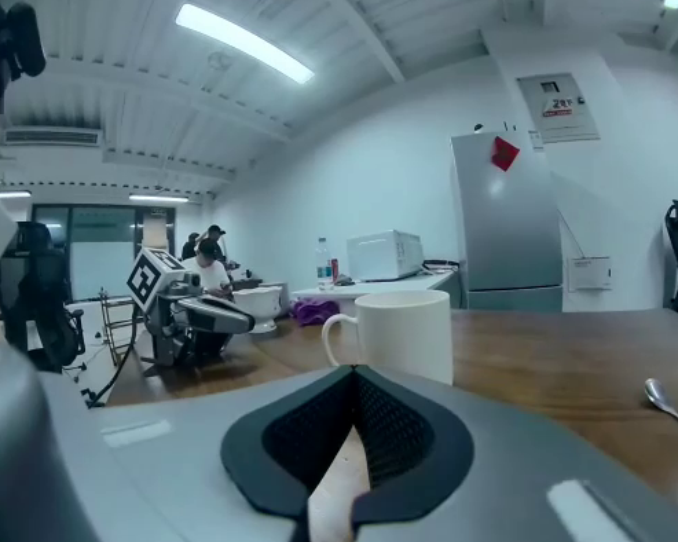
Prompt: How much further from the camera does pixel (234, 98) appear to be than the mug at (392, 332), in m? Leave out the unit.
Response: 1.62

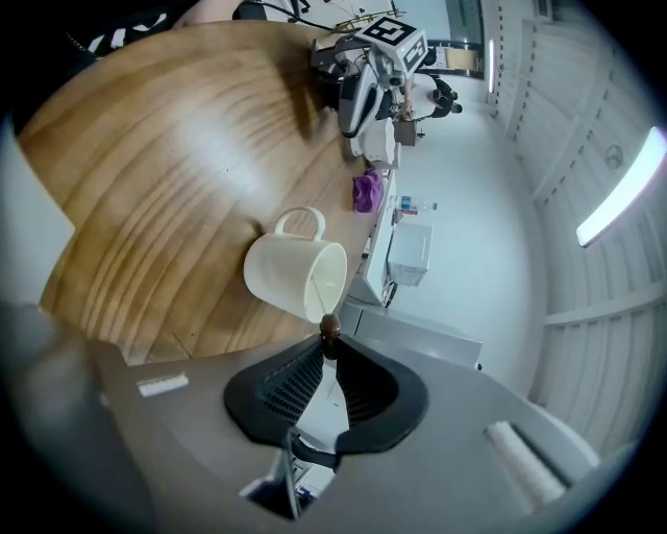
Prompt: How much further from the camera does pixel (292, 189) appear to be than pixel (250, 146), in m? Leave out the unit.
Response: 0.07

